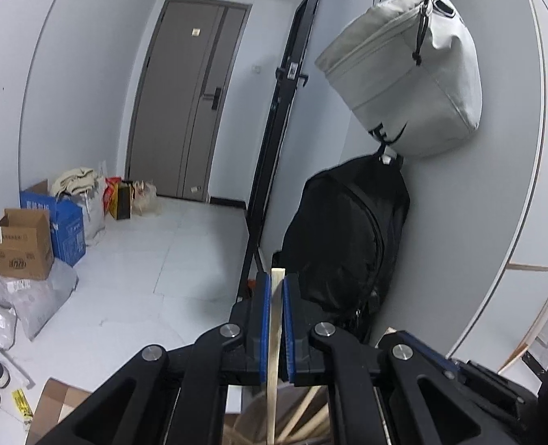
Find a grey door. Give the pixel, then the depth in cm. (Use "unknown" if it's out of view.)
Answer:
(190, 106), 195 cm
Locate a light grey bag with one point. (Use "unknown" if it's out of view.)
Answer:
(405, 69)
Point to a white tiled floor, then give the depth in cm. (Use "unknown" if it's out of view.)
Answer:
(141, 264), 115 cm
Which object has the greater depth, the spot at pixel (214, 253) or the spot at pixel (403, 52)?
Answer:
The spot at pixel (214, 253).
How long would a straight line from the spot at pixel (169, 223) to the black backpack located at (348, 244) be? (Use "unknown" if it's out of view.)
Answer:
159 cm.
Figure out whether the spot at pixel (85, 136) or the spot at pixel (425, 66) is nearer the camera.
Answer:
The spot at pixel (425, 66).
